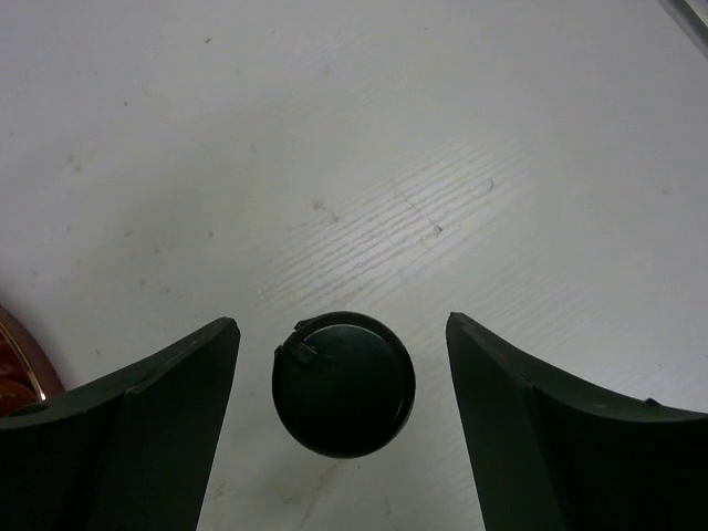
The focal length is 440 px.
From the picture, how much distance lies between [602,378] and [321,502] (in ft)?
0.508

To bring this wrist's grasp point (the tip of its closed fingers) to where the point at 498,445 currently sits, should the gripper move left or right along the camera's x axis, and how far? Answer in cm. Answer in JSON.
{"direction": "right", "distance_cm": 3.7}

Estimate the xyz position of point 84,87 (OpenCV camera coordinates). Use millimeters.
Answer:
(-161, -108, 256)

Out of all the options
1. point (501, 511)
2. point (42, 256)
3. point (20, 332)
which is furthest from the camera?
point (42, 256)

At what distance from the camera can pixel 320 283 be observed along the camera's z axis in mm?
232

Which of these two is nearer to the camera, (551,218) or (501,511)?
(501,511)

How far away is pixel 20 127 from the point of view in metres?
0.254

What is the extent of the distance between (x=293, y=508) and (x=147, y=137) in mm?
218

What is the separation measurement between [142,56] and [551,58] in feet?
0.784

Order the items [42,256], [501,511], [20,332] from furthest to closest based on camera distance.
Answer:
[42,256] > [20,332] > [501,511]

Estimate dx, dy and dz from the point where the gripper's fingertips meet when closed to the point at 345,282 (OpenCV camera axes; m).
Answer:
(0.000, -0.012, 0.082)

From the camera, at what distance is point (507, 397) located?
0.294ft

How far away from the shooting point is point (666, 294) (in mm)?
223

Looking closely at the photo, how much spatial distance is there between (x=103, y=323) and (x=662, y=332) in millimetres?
294

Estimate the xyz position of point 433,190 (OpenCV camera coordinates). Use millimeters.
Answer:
(42, -43, 236)

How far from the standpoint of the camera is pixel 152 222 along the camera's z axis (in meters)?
0.242

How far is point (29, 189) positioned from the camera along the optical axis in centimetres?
24.8

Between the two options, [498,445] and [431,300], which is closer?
[498,445]

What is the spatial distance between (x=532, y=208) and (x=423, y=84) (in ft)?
0.304

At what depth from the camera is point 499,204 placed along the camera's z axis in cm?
23.4

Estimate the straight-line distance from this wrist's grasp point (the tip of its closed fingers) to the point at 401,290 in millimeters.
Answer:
86

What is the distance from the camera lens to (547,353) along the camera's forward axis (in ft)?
0.726

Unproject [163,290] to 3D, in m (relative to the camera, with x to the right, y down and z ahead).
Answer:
(-0.105, 0.011, 0.236)

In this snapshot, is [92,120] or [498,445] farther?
[92,120]

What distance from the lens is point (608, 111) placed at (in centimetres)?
23.8

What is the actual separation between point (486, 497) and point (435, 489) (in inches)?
4.76

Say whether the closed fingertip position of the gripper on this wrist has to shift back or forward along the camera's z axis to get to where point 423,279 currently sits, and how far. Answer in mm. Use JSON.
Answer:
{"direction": "forward", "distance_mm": 81}
